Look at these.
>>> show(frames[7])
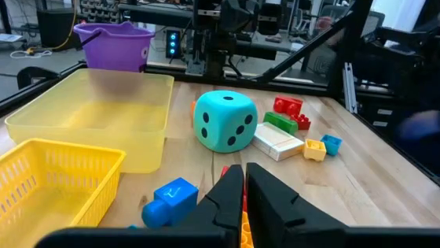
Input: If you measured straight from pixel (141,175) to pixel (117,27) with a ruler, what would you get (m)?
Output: 0.453
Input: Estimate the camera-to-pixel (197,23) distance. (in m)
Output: 0.525
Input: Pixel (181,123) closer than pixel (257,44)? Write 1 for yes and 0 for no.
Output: 1
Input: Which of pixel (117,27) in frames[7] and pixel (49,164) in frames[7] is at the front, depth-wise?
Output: pixel (49,164) in frames[7]
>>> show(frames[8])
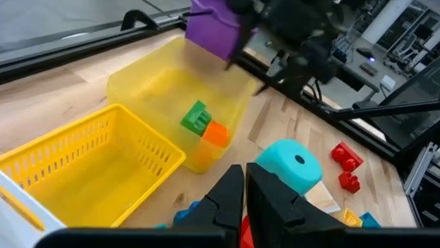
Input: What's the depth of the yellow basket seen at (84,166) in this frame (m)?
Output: 0.303
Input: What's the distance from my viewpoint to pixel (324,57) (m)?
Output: 0.327
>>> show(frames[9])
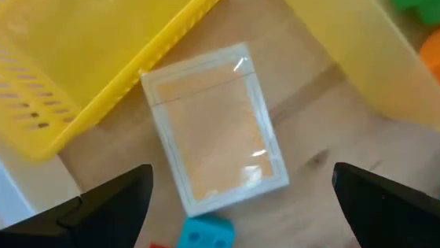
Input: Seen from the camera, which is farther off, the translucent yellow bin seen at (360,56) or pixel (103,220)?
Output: translucent yellow bin seen at (360,56)
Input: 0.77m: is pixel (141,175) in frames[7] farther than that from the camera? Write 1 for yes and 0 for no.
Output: 0
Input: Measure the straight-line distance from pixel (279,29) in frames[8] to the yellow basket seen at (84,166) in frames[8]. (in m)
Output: 0.288
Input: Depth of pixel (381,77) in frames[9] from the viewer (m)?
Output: 0.144
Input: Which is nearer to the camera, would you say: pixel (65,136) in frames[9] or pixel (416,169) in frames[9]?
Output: pixel (65,136) in frames[9]
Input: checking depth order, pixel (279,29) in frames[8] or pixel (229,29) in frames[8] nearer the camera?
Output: pixel (279,29) in frames[8]
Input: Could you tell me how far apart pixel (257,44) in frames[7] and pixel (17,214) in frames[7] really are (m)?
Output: 1.081
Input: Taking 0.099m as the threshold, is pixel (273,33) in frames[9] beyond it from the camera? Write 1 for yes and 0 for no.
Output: 1
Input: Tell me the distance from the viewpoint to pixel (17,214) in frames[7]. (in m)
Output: 0.259
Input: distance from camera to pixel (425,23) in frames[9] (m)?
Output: 0.161
